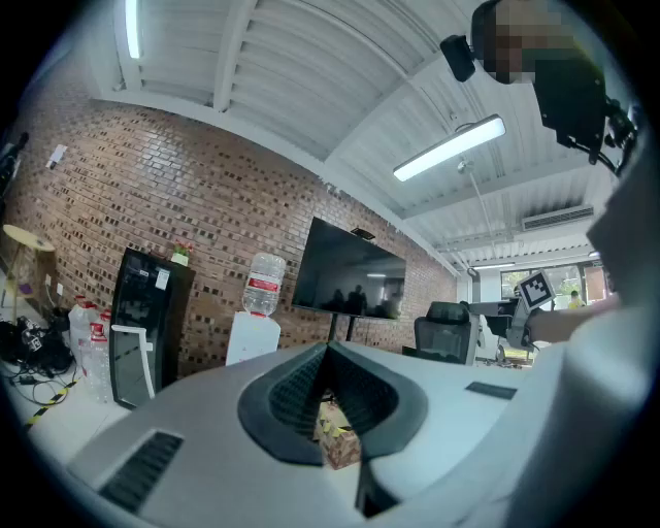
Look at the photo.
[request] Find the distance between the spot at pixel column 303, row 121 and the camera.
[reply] 152.9 centimetres.
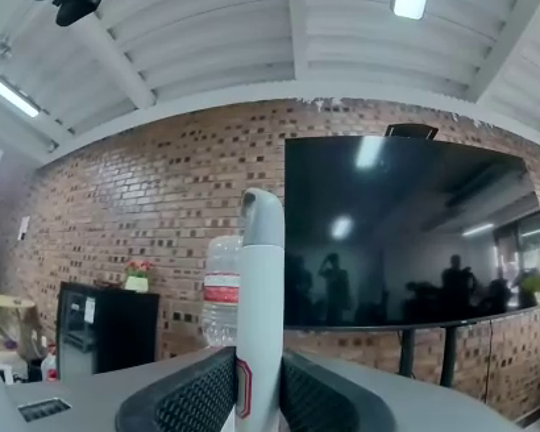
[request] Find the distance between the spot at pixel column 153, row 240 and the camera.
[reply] 120.0 centimetres.
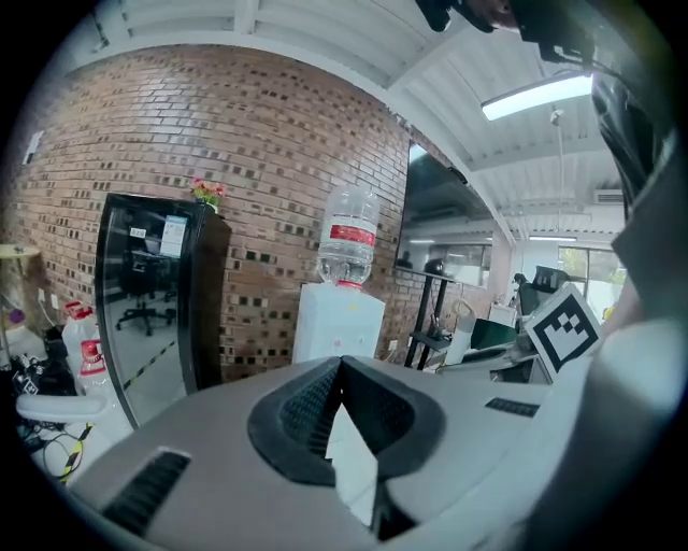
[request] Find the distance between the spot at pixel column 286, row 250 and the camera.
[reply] 88.5 centimetres.
